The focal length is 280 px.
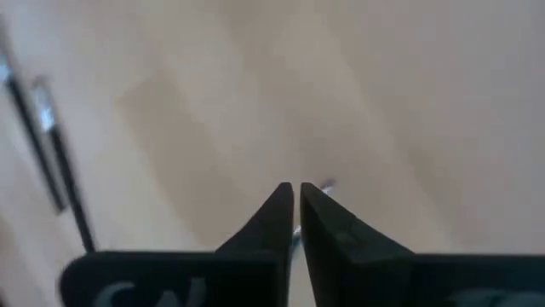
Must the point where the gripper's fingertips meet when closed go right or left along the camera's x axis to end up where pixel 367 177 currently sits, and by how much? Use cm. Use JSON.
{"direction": "right", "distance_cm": 4.5}

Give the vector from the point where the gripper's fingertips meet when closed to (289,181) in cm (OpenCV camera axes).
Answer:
(0.1, -0.2, 5.8)

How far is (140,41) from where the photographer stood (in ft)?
0.584

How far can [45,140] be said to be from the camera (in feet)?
0.667

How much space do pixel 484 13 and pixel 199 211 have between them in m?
0.194

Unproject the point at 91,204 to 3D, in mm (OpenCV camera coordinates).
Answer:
(-131, 37, 201)

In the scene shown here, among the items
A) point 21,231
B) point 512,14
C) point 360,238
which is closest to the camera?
point 360,238

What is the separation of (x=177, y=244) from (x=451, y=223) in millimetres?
170

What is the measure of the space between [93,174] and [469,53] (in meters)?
0.246

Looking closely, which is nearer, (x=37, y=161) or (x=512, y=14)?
(x=512, y=14)

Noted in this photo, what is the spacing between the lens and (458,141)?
0.478 ft

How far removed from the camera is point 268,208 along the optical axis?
0.259ft

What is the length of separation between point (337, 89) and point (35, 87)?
0.704 ft

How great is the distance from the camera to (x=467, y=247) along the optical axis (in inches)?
5.95

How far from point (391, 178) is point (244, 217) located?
0.091 meters

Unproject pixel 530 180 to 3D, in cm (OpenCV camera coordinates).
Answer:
(13.3, 1.4, 14.0)

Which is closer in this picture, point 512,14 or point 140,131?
point 512,14

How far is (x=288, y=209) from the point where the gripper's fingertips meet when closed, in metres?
0.031

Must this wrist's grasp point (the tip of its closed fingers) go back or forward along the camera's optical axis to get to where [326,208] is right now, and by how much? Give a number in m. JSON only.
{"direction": "back", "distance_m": 0.029}

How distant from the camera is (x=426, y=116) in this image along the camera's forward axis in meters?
0.147

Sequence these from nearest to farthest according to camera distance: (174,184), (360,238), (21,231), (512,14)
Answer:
(360,238)
(512,14)
(174,184)
(21,231)

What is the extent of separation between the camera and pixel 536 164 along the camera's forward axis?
139 millimetres

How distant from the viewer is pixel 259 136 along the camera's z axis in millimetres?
169

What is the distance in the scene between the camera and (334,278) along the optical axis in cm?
6.8

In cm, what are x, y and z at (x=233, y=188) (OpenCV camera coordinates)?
(-2.3, 2.2, 17.6)

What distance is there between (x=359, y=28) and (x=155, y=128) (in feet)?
0.457
